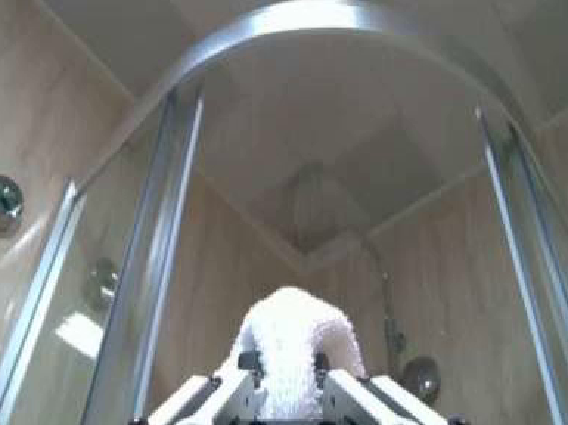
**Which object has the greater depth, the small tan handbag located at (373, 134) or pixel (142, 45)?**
This image doesn't seem to have a small tan handbag in it.

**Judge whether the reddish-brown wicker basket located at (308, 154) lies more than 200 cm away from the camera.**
I can't see the reddish-brown wicker basket here.

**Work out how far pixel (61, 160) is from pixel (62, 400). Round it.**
Approximately 42 cm.

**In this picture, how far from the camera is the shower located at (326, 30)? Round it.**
About 75 cm.

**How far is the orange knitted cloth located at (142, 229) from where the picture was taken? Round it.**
I can't answer that: there isn't an orange knitted cloth in the photo.

